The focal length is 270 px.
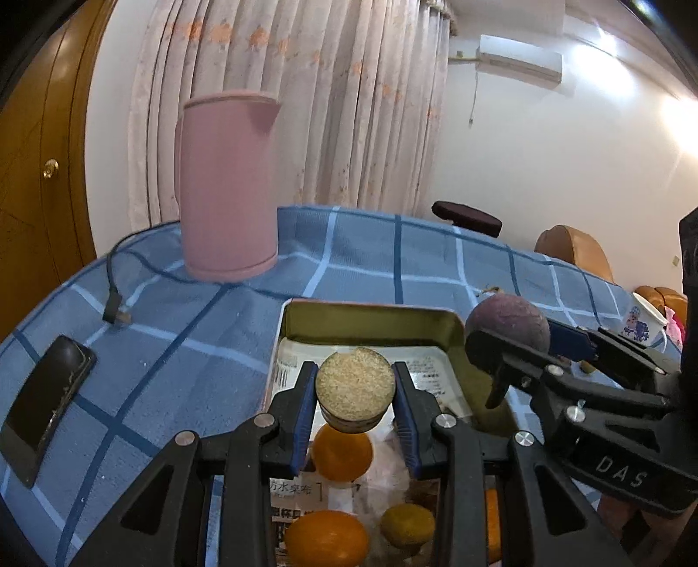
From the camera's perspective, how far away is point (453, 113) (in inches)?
77.57

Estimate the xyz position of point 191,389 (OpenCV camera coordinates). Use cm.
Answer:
(-11.9, 6.6, 16.6)

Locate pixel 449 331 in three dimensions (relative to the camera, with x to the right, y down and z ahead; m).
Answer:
(0.088, 0.028, 0.228)

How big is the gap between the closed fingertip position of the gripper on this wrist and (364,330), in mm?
101

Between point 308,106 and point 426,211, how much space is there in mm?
1761

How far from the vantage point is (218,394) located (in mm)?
169

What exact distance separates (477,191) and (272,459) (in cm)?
271.2

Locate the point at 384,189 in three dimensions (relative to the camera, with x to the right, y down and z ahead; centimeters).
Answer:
(23.8, -81.7, 183.7)

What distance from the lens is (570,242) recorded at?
109.4cm

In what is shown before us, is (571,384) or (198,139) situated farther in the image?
(198,139)

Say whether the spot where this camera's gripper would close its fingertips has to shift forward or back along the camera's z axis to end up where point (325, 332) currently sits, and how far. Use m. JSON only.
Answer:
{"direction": "forward", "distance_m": 0.096}

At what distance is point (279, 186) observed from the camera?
110.8 cm

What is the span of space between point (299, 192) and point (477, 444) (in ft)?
4.188

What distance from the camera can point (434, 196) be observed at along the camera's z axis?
8.032 feet

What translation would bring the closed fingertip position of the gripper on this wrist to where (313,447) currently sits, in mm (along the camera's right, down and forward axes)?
(-21, 47, 2)

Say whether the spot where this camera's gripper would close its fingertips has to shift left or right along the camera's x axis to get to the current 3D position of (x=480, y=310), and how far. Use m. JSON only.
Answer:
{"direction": "right", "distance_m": 0.066}

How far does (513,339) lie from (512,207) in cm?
261.0

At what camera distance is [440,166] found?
228.9 centimetres

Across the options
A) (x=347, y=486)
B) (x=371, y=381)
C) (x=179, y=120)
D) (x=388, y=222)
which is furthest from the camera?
(x=388, y=222)

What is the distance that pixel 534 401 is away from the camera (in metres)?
0.081

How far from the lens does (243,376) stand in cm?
18.8

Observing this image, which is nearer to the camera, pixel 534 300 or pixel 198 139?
pixel 198 139

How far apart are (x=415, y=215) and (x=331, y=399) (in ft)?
8.244

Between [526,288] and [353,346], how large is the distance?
13.07 inches

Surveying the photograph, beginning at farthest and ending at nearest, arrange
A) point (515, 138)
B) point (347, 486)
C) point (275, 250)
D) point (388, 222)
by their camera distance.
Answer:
1. point (515, 138)
2. point (388, 222)
3. point (275, 250)
4. point (347, 486)

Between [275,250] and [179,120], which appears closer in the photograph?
[179,120]

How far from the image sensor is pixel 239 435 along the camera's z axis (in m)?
0.068
